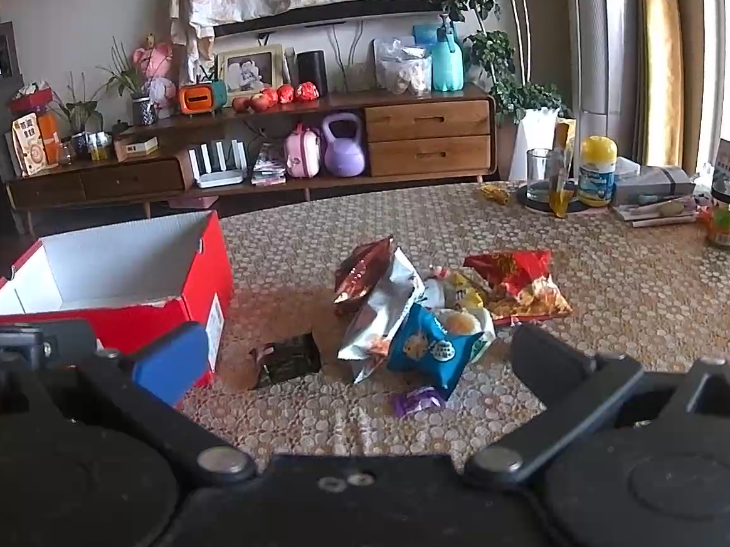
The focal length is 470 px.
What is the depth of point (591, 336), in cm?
43.6
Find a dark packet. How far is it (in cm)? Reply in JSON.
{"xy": [288, 358], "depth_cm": 41.8}
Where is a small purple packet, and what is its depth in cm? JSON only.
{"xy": [420, 400], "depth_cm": 37.9}
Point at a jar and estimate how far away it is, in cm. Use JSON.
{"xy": [727, 217], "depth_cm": 51.9}
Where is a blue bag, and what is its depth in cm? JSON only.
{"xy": [433, 348], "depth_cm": 39.7}
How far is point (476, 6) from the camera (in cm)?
183.9
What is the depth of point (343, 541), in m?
0.044
